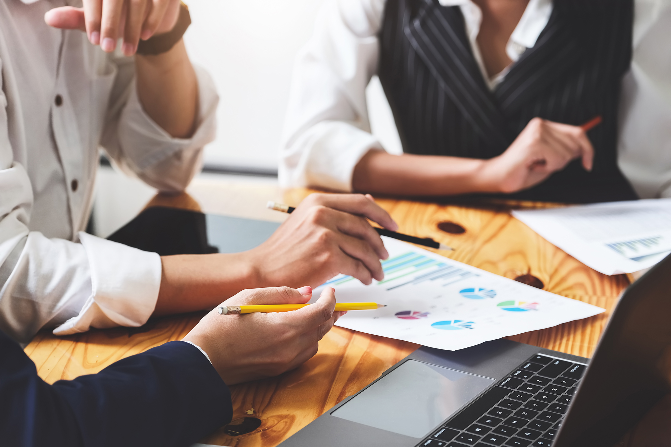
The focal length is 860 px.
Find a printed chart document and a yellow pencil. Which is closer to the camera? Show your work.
Printed chart document: at (448, 301), depth: about 83.1 cm
Yellow pencil: at (294, 306), depth: about 73.0 cm
Depths: 73.0 < 83.1
Closer to the camera: yellow pencil
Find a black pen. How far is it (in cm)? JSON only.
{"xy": [378, 230], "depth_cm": 89.9}
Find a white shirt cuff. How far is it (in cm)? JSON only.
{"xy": [116, 286], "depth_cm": 78.1}
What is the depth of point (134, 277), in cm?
79.3
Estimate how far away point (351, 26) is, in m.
1.303
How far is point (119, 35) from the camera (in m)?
0.898
